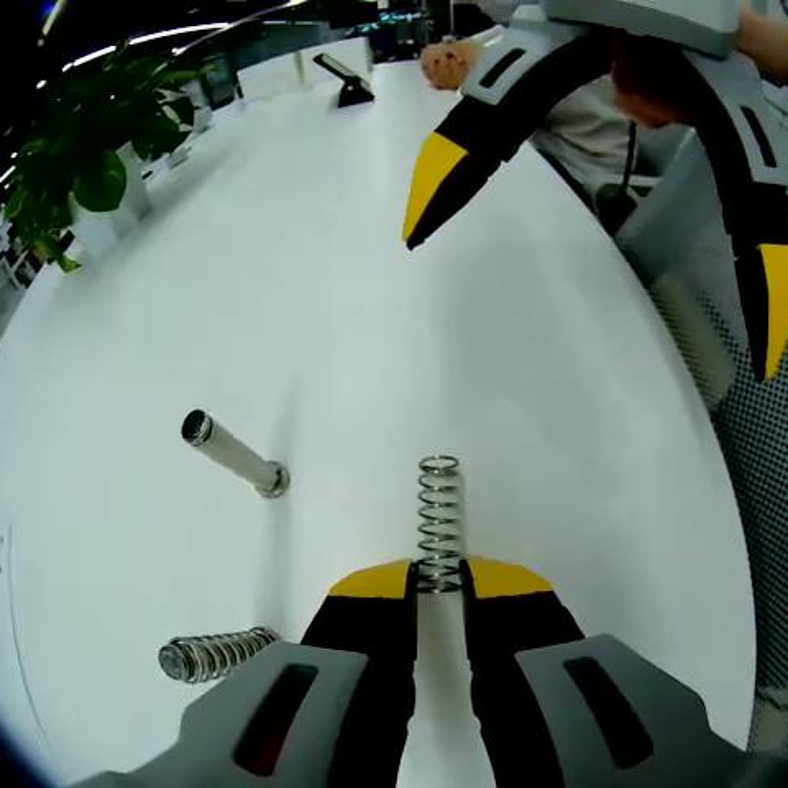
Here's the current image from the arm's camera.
Question: Which half of the photo would you search to find the pin, right or left?
Answer: Left

Question: A tool is carried from the pin straight over to the spring. Does it head right or left in the picture?
Answer: Right

